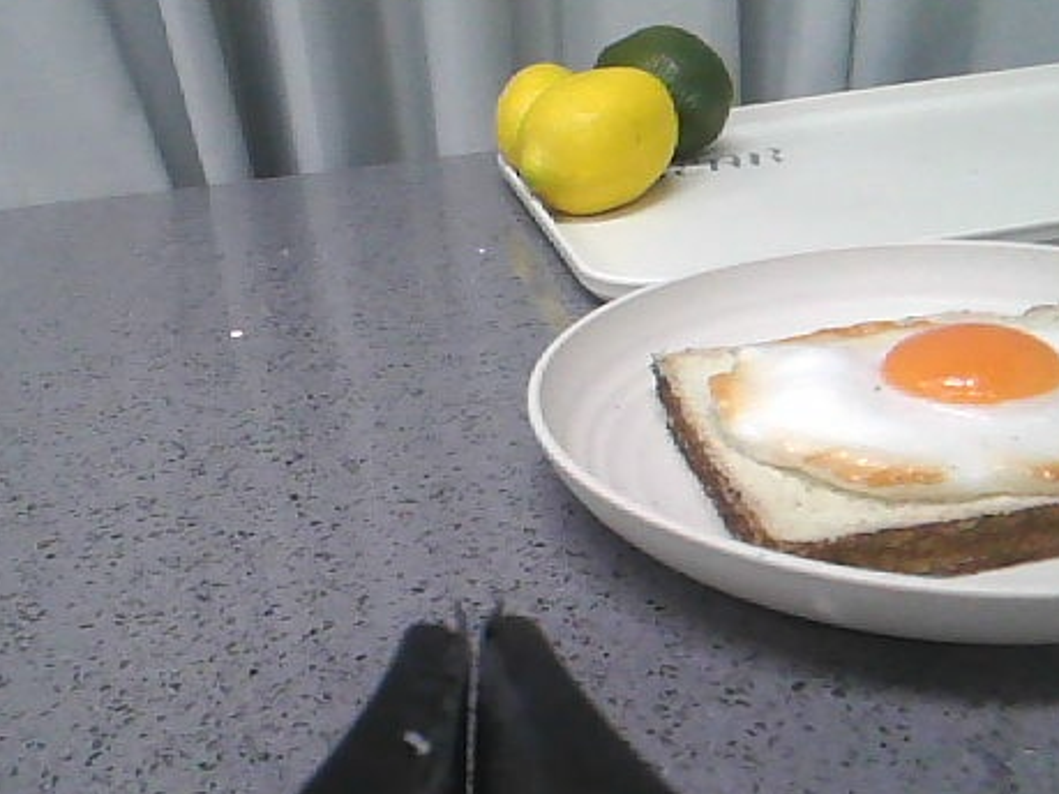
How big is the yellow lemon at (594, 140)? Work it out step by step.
Physical size ≈ 7.3 cm
Edges: (517, 140), (674, 140)
Size in pixels = 674 − 517 = 157 px
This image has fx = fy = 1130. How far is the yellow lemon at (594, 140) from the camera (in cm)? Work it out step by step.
Distance = focal length × physical size / size in pixels = 1130 × 7.3 / 157 = 52.5 cm
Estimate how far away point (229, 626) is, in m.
0.263
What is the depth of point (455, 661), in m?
0.107
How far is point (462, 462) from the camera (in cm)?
32.2
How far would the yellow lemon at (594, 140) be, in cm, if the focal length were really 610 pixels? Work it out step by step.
Distance = focal length × physical size / size in pixels = 610 × 7.3 / 157 = 28.4 cm
